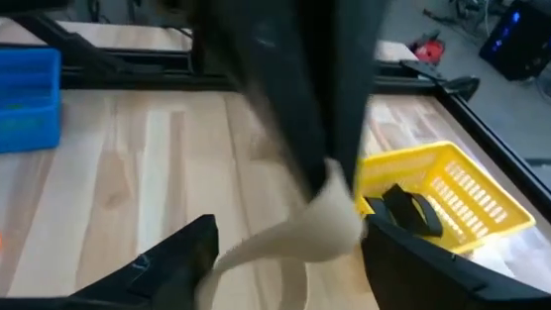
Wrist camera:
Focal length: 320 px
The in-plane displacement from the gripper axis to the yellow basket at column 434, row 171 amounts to 18 cm to the right and 7 cm down.
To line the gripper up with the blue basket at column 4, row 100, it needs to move 31 cm to the left.
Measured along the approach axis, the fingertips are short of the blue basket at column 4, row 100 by 28 cm.
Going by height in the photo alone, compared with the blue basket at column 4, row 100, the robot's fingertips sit lower.
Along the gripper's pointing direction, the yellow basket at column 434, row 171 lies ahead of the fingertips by 25 cm.
